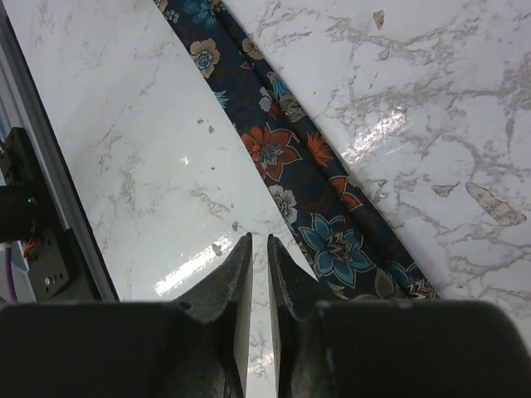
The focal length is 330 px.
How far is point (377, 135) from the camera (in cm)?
16.9
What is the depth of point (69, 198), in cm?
34.6
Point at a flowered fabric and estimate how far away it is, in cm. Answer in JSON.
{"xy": [354, 253], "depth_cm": 16.5}
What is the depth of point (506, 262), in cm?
14.3
